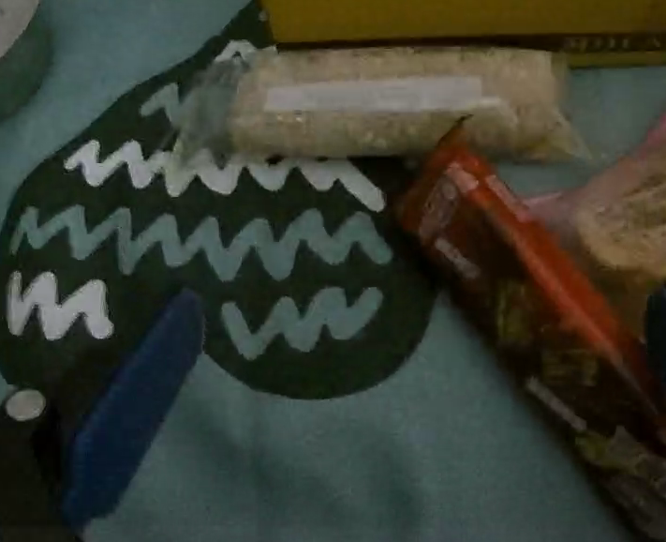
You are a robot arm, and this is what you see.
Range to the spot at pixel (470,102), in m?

I'd estimate 0.140 m.

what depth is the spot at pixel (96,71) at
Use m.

0.201 m from the camera.

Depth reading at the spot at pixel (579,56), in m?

0.156 m from the camera.

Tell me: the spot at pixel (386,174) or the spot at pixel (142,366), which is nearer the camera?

the spot at pixel (142,366)

